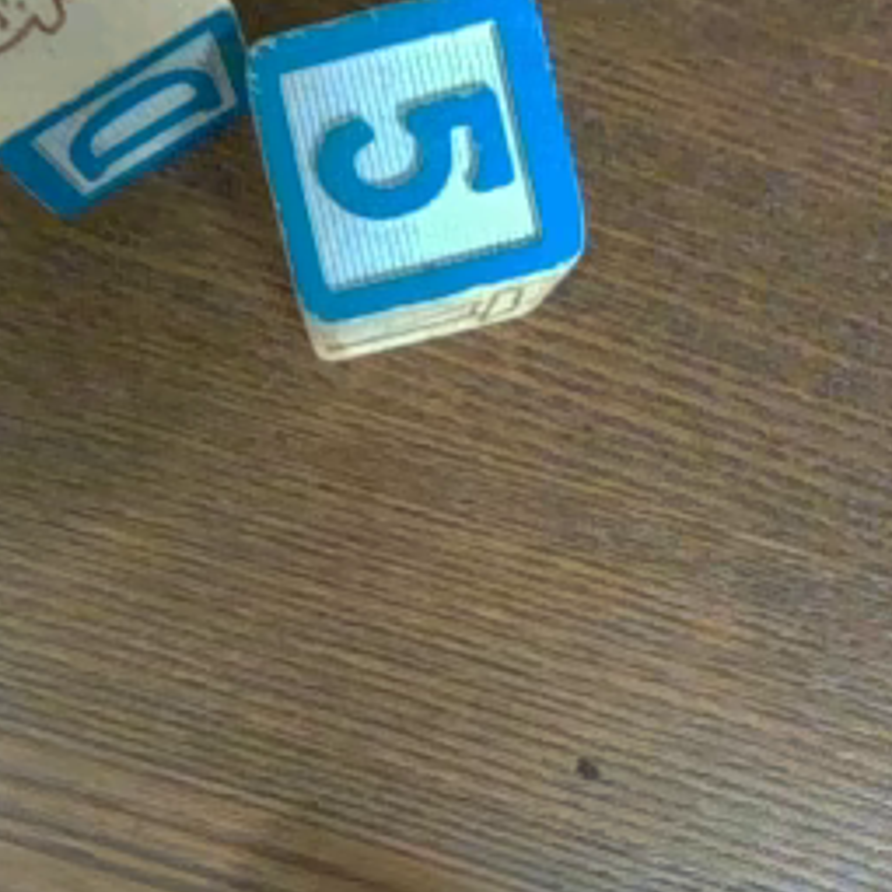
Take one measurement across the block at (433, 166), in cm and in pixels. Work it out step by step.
True span ≈ 3.1 cm
Opposite edges: (278, 204), (567, 134)
Span in pixels = √((567 - 278)² + (204 - 134)²) = 297 px
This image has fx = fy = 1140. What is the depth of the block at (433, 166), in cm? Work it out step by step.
Distance from the camera = focal length × true span / span in pixels = 1140 × 3.1 / 297 = 11.9 cm
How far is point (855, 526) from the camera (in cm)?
14.7
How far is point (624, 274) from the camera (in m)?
0.147
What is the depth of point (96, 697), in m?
0.154
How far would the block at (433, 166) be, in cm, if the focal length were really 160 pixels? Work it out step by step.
Distance from the camera = focal length × true span / span in pixels = 160 × 3.1 / 297 = 1.7 cm
